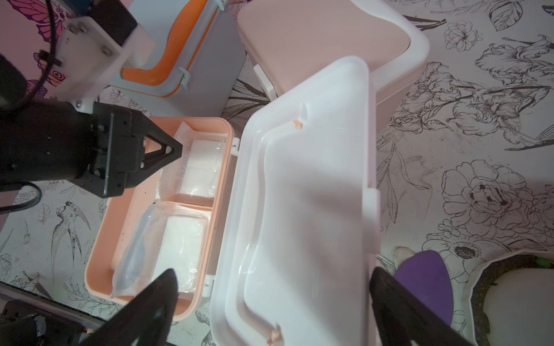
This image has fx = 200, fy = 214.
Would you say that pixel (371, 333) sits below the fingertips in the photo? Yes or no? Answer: Yes.
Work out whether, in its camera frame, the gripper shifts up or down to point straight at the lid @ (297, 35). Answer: Up.
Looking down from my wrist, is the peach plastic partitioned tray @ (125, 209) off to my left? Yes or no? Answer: Yes.
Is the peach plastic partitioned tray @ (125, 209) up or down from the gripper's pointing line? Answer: Down.
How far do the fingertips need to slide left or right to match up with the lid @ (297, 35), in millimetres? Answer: Right 29 mm.
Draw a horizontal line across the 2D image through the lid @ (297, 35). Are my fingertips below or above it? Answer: Below.
